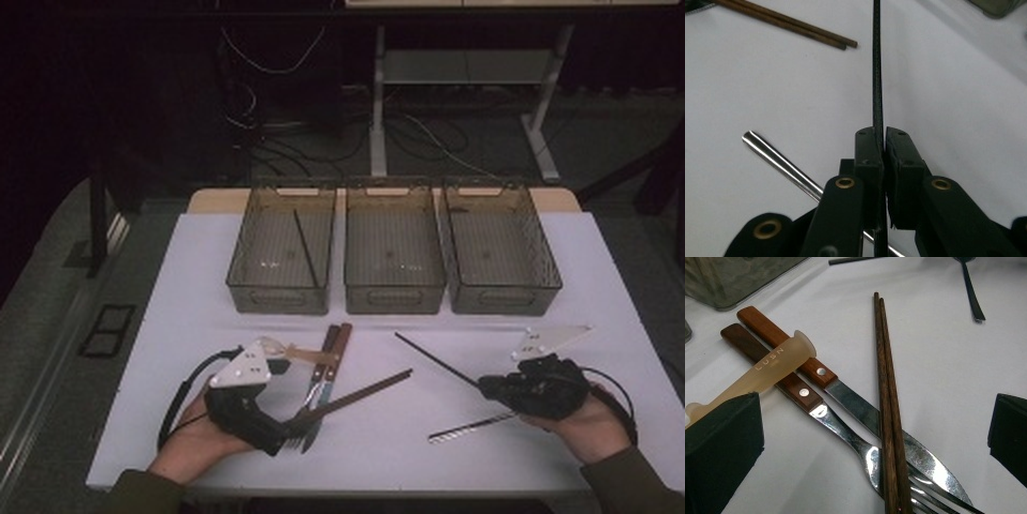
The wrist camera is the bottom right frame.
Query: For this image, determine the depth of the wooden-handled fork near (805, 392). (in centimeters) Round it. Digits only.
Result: 14
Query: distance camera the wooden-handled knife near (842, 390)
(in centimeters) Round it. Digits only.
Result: 15
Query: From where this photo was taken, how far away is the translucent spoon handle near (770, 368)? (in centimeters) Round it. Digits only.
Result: 13
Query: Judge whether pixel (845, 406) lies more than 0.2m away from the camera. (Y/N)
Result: N
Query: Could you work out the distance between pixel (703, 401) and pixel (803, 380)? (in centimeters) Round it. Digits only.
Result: 6
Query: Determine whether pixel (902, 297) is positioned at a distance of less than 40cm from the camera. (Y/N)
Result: Y
